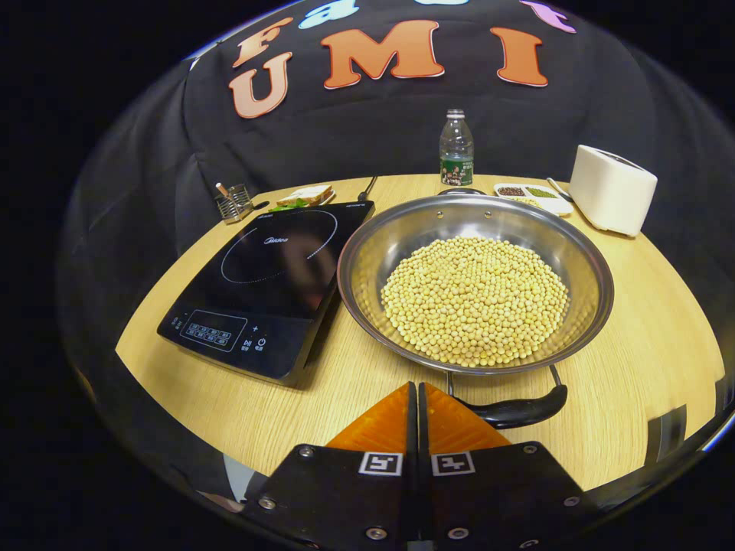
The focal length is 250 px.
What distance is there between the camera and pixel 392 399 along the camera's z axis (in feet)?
0.380

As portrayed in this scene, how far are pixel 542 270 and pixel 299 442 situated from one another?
0.980 ft

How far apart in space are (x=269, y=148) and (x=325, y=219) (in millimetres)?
568

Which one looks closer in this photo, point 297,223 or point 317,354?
point 317,354

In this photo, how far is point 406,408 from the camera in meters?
0.106

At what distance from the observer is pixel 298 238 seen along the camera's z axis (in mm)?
314

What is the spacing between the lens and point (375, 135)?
59.4cm

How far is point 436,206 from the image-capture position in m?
0.272

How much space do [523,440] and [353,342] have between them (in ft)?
0.586

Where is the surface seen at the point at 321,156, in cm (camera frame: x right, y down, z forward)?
(-15.8, -41.3, 67.2)

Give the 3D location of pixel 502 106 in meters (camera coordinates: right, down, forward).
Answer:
(0.330, -0.533, 0.437)

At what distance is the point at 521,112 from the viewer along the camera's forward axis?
16.87 inches

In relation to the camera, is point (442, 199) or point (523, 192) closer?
point (442, 199)

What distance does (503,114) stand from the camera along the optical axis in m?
0.454

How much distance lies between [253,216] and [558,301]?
2.107 feet

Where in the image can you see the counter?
(643, 360)

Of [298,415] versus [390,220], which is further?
[390,220]

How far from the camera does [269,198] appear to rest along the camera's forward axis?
673 millimetres
